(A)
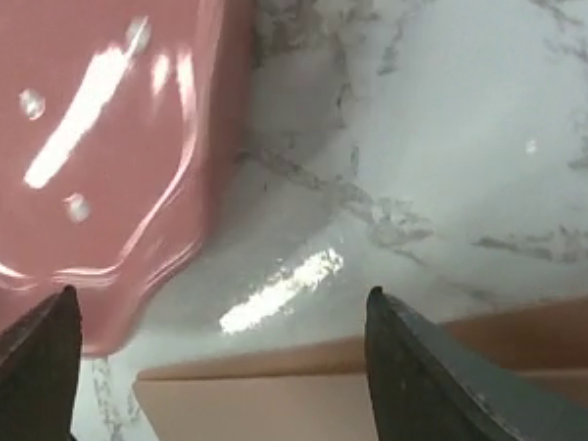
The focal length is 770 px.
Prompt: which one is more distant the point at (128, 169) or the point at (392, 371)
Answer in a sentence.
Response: Between the point at (128, 169) and the point at (392, 371), the one lying at greater depth is the point at (128, 169).

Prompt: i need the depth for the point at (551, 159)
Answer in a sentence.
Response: The z-distance from the camera to the point at (551, 159) is 13.8 cm.

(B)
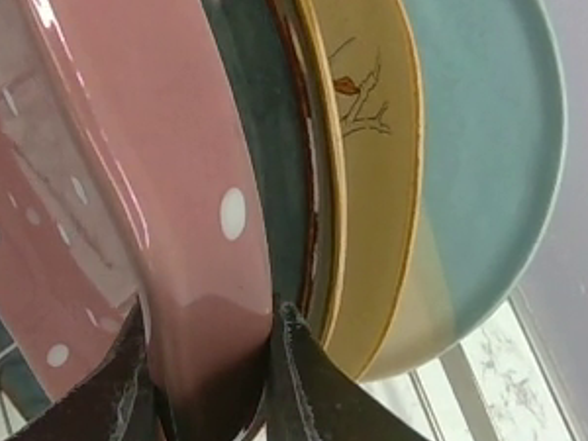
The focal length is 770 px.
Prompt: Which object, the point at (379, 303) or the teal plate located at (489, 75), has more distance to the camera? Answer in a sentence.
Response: Ranking the point at (379, 303) and the teal plate located at (489, 75) by depth, the farther comes out as the teal plate located at (489, 75).

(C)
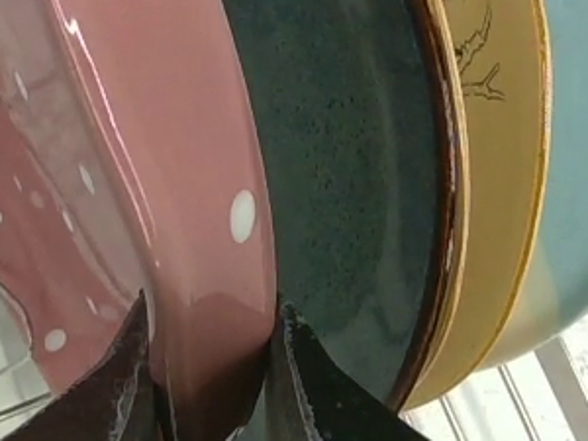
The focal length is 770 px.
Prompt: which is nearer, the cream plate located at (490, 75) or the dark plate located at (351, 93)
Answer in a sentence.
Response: From the camera's viewpoint, the closer of the cream plate located at (490, 75) and the dark plate located at (351, 93) is the dark plate.

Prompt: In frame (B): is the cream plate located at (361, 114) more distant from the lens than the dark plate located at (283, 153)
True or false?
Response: true

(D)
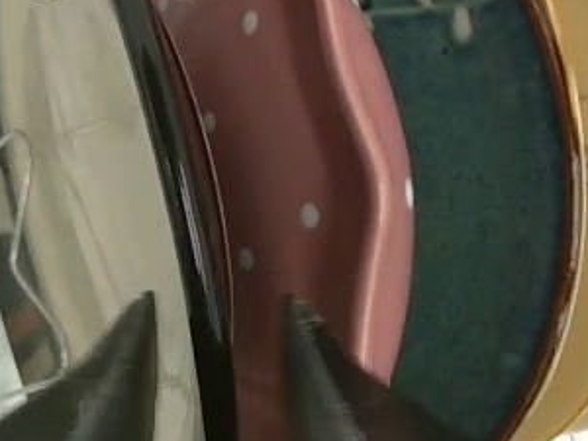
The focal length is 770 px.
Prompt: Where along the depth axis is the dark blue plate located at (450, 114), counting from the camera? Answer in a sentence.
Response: The picture puts the dark blue plate located at (450, 114) at a depth of 18.6 cm.

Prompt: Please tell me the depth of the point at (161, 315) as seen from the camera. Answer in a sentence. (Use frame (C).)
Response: Measured from the camera, the point at (161, 315) is 10.9 cm away.

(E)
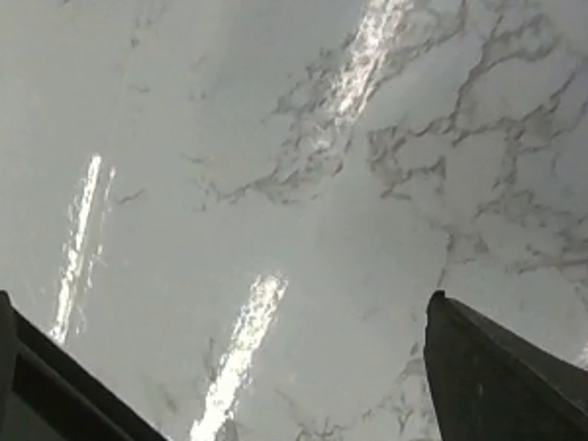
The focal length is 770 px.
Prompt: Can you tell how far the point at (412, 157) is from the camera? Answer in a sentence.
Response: The camera sees the point at (412, 157) at a depth of 18.1 cm.

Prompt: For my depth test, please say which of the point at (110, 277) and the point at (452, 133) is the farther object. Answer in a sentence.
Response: From the camera's viewpoint, the farther of the point at (110, 277) and the point at (452, 133) is the point at (110, 277).

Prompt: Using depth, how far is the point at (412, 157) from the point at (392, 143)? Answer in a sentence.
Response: The Euclidean distance from the point at (412, 157) to the point at (392, 143) measures 0.6 cm.

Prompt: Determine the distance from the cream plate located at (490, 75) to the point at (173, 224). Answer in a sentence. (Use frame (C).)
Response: The real-world distance between the cream plate located at (490, 75) and the point at (173, 224) is approximately 11.9 cm.

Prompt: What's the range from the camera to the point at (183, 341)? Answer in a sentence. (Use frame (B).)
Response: The range from the camera to the point at (183, 341) is 11.0 cm.

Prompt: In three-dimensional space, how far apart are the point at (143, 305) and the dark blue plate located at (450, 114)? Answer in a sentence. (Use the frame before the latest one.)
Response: Taking depth into account, the point at (143, 305) and the dark blue plate located at (450, 114) are 9.1 cm apart.

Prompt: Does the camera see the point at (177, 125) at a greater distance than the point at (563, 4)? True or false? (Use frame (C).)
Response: false

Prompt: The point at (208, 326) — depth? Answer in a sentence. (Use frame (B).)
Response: The estimated depth of the point at (208, 326) from the camera is 11.3 cm.

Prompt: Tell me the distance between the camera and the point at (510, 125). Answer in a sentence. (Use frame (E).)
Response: The point at (510, 125) lies at roughly 16.7 cm from the camera.

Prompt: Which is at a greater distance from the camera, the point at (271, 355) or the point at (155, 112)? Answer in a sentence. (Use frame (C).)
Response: When the point at (271, 355) and the point at (155, 112) are compared by camera distance, the farther is the point at (271, 355).

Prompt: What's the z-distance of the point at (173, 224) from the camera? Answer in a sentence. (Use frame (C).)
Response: Seen from the camera, the point at (173, 224) lies at a depth of 10.7 cm.

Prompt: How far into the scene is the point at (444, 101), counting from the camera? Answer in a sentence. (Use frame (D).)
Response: The depth at the point at (444, 101) is 18.7 cm.

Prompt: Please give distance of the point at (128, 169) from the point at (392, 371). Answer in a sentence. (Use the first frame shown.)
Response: The distance of the point at (128, 169) from the point at (392, 371) is about 8.2 cm.

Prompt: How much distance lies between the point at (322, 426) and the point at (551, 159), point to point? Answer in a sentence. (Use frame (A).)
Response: The estimated distance from the point at (551, 159) to the point at (322, 426) is 7.7 cm.

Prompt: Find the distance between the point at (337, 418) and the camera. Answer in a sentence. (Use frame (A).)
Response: From where the picture was taken, the point at (337, 418) is about 16.7 cm away.

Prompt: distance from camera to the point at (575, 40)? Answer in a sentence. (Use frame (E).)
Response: The distance from the camera to the point at (575, 40) comes out to 15.5 cm.

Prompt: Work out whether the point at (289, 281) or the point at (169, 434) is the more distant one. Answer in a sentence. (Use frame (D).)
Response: For the point at (289, 281) versus the point at (169, 434), the deeper object is the point at (289, 281).

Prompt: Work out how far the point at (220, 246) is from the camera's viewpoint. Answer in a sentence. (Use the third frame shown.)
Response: The point at (220, 246) lies at roughly 11.3 cm from the camera.

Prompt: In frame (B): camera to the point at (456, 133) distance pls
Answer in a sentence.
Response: The point at (456, 133) appears at a camera distance of 27.3 cm.

